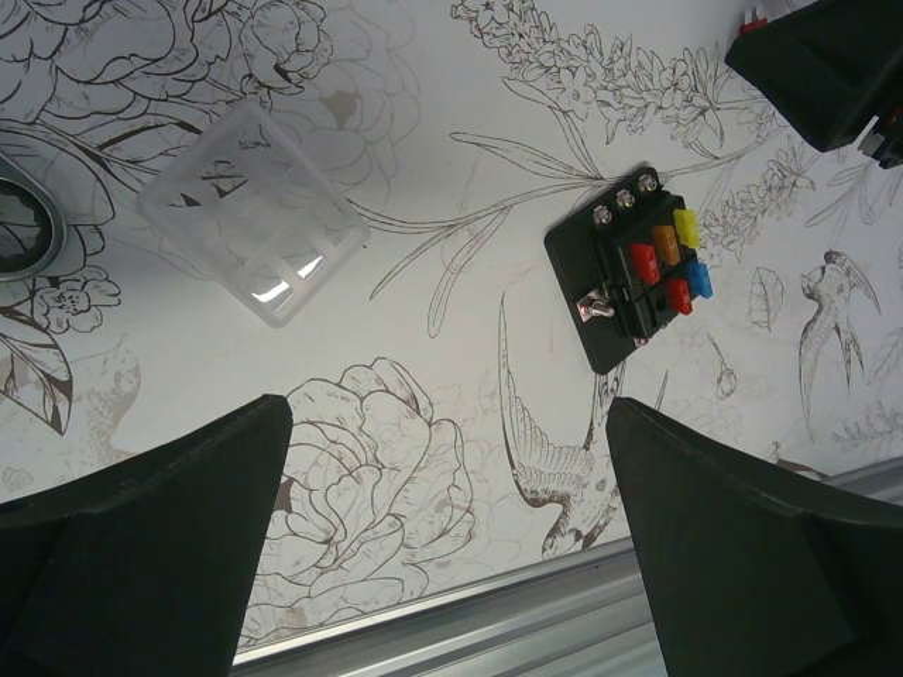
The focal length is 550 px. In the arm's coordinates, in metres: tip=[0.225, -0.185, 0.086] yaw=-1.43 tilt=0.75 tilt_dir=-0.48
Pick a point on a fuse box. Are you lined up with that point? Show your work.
Fuse box: at (631, 274)
Where the gripper would land if it went straight down: (336, 332)
Error right in the image ≈ 0.136 m
Error up in the image ≈ 0.015 m
Image right, in the arm's axes = (cos(yaw), sin(yaw)) = (cos(-1.43), sin(-1.43)) = (0.140, -0.990)
Image up, in the arm's axes = (-sin(yaw), cos(yaw)) = (0.990, 0.140)
Move = error right · image right + error up · image up = 0.136 · (0.140, -0.990) + 0.015 · (0.990, 0.140) = (0.034, -0.133) m
Goal = tip + move = (0.225, -0.185) + (0.034, -0.133) = (0.259, -0.318) m
Length of the move = √(0.034² + (-0.133)²) = 0.137 m
Lined up (within 0.02 m)? 0.137 ≥ 0.02, so no
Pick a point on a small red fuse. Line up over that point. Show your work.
Small red fuse: at (679, 288)
Where the gripper would land if it went straight down: (336, 332)
Error right in the image ≈ 0.161 m
Error up in the image ≈ 0.008 m
Image right, in the arm's axes = (cos(yaw), sin(yaw)) = (cos(-1.43), sin(-1.43)) = (0.140, -0.990)
Image up, in the arm's axes = (-sin(yaw), cos(yaw)) = (0.990, 0.140)
Move = error right · image right + error up · image up = 0.161 · (0.140, -0.990) + 0.008 · (0.990, 0.140) = (0.030, -0.158) m
Goal = tip + move = (0.225, -0.185) + (0.030, -0.158) = (0.255, -0.343) m
Length of the move = √(0.030² + (-0.158)²) = 0.161 m
Lined up before the move (within 0.02 m)? 0.161 ≥ 0.02, so no
